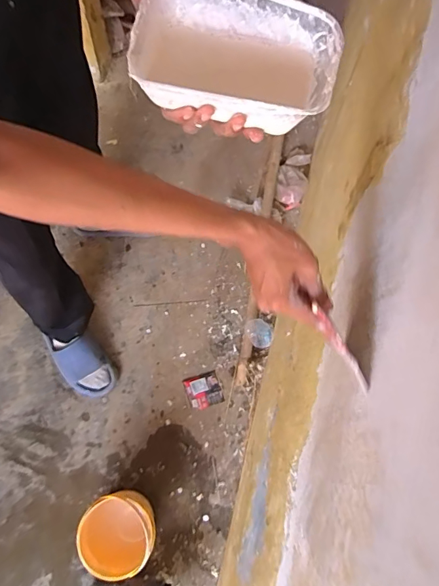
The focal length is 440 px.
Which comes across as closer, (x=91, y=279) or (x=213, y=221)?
(x=213, y=221)

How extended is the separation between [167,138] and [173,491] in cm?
105.7

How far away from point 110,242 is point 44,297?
0.54 m

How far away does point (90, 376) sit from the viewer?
3.771 feet

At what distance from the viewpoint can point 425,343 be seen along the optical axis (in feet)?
1.19

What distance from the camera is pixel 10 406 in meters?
1.15

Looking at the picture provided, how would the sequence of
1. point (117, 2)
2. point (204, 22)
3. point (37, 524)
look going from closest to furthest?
1. point (204, 22)
2. point (37, 524)
3. point (117, 2)

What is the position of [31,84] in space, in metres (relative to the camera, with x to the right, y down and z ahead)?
(-0.287, -0.318, 0.665)

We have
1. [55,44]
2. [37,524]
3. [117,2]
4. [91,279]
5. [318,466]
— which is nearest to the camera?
[318,466]

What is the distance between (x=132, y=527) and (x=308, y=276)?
2.479 feet

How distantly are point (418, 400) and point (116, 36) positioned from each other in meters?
1.58

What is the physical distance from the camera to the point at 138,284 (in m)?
1.28

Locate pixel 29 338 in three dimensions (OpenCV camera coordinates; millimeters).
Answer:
(-529, 127, 1222)

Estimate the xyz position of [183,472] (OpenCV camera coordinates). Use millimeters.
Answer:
(-93, 459, 1129)

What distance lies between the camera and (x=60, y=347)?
1150mm

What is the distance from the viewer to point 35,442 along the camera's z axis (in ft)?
3.74

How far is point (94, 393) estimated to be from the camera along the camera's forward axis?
3.777ft

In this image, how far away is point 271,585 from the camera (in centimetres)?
61.7

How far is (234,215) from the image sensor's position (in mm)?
440

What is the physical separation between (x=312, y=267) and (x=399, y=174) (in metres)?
0.20

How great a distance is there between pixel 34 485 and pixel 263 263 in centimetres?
97.3

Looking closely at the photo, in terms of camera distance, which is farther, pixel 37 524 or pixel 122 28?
pixel 122 28

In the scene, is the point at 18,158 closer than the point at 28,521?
Yes
